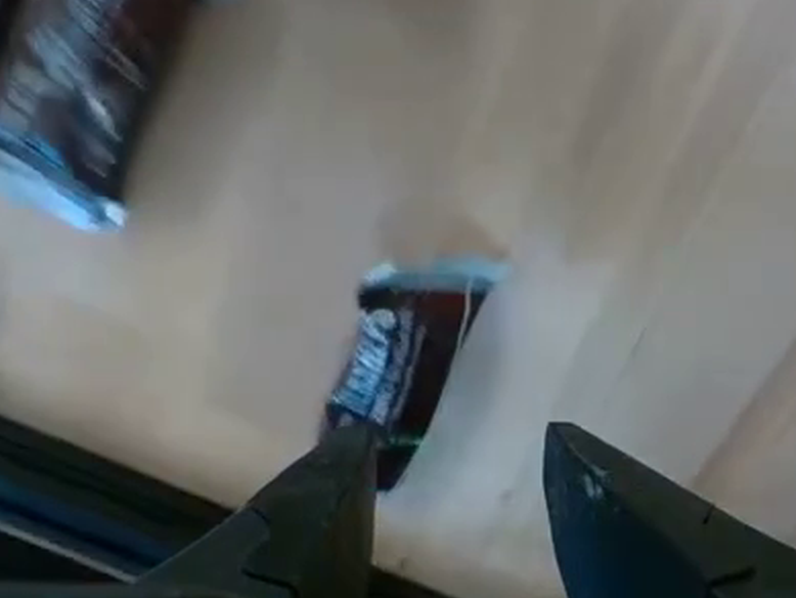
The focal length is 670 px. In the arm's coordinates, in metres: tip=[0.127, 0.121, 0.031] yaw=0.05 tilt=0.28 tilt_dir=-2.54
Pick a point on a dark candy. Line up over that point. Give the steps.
Dark candy: at (402, 357)
Where the gripper would land: (502, 320)
Gap right in the picture: about -0.019 m
Gap up in the picture: about -0.003 m
Picture right, in the arm's axes = (cos(yaw), sin(yaw)) = (cos(0.05), sin(0.05)) = (0.999, 0.050)
Picture up, in the arm's axes = (-sin(yaw), cos(yaw)) = (-0.050, 0.999)
Move = gap right * picture right + gap up * picture up = -0.019 * (0.999, 0.050) + (-0.003) * (-0.050, 0.999) = (-0.019, -0.004) m
Goal = tip + move = (0.127, 0.121) + (-0.019, -0.004) = (0.108, 0.117) m
Length of the move = sqrt((-0.019)^2 + (-0.004)^2) = 0.019 m
Lined up already (within 0.02 m)? 0.019 < 0.02, so yes
